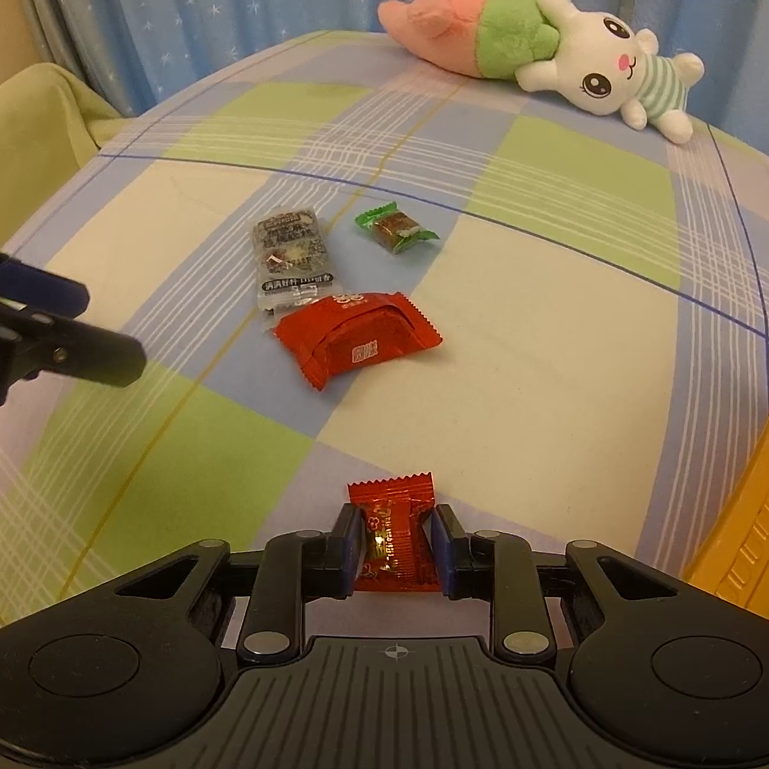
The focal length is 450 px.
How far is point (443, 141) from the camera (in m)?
0.31
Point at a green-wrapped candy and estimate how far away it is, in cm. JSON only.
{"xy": [397, 228], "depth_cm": 23.6}
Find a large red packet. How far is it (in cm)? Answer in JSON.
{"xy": [358, 343], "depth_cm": 19.4}
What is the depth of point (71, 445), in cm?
19.2
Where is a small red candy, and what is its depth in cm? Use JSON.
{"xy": [394, 533], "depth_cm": 14.0}
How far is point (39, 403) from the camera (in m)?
0.21
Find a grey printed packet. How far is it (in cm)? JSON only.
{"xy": [291, 259], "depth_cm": 21.6}
